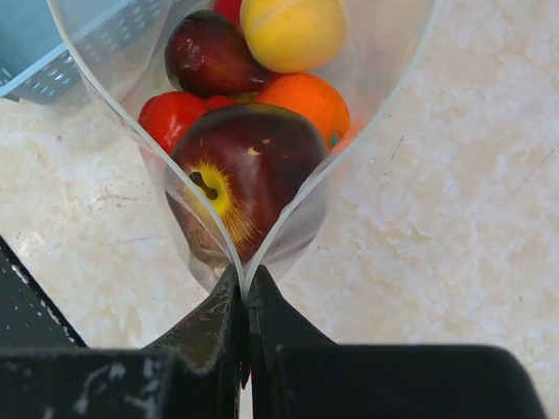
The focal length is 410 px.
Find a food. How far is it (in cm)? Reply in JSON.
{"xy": [210, 61], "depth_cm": 23.9}
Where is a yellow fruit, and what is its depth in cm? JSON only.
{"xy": [292, 17], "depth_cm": 21.9}
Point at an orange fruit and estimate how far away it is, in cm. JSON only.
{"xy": [302, 92], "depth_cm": 23.9}
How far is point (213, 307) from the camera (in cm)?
9.4
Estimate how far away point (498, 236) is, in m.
0.399
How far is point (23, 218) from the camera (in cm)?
33.6
